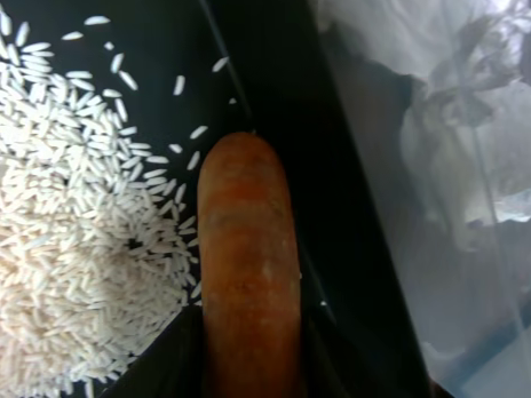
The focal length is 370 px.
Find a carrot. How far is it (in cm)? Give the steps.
Pixel: (251, 281)
Endpoints: (201, 267), (297, 263)
Apparent size = sqrt((297 - 201)^2 + (267 - 263)^2) = 96 px
True size: about 2.3 cm
Distance from the camera = focal length * true size / apparent size = 370 * 2.3 / 96 = 8.9 cm
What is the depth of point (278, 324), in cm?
8.0
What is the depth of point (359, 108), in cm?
14.7
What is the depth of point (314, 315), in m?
0.084
